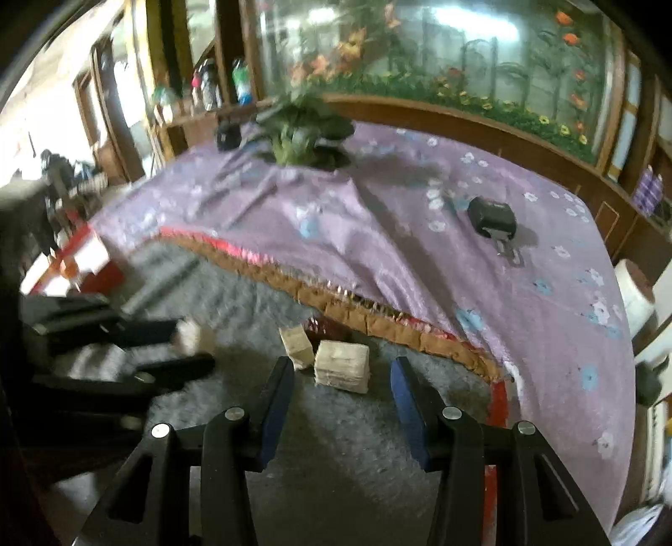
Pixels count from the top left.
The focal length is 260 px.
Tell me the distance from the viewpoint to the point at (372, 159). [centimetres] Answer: Somewhere near 35.8 cm.
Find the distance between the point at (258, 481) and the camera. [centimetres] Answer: The point at (258, 481) sits about 11.2 cm away.
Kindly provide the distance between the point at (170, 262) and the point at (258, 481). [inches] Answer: Roughly 8.4 in.
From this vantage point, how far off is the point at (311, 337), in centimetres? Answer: About 15.5 cm from the camera.
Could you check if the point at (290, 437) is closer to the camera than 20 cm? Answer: Yes.
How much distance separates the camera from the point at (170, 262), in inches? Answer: 8.6 in.
